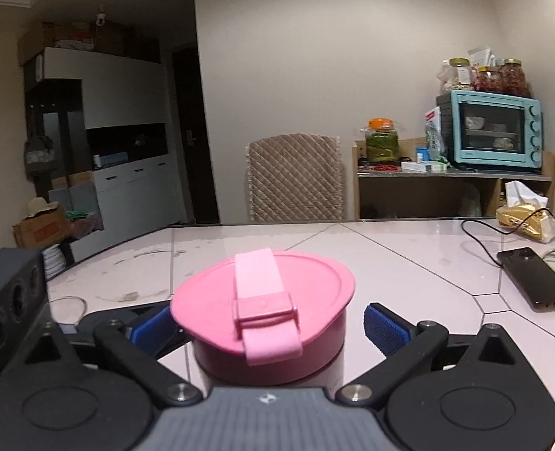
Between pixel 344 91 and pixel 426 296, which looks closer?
pixel 426 296

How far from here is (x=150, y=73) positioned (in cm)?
254.5

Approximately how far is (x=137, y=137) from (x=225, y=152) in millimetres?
1751

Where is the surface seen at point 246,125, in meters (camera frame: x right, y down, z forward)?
(-0.147, -0.489, 1.392)

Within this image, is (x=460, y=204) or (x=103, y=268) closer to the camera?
(x=103, y=268)

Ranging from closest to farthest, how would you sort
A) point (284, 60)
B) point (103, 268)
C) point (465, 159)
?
point (103, 268) → point (465, 159) → point (284, 60)

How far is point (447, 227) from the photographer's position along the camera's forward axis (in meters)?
0.55

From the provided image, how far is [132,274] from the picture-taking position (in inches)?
19.21

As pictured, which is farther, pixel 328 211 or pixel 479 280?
pixel 328 211

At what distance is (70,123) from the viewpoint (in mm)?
1889

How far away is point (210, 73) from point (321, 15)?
0.63m

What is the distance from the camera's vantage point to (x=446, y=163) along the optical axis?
101.2 cm

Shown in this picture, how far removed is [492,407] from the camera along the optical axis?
38 mm

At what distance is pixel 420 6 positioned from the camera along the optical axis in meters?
0.99

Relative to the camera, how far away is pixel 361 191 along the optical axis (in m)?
1.21

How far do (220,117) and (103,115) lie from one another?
1.36 m

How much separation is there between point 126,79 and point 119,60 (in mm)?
204

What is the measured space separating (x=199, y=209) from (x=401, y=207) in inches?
97.58

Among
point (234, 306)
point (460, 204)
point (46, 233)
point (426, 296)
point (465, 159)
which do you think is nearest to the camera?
point (234, 306)

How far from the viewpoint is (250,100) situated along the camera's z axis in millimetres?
1349

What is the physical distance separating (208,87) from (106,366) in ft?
5.02

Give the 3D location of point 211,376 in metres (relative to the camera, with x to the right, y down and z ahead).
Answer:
(-0.029, 0.067, 0.118)

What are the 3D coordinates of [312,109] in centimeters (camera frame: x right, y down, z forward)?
(16.3, -53.0, 128.8)
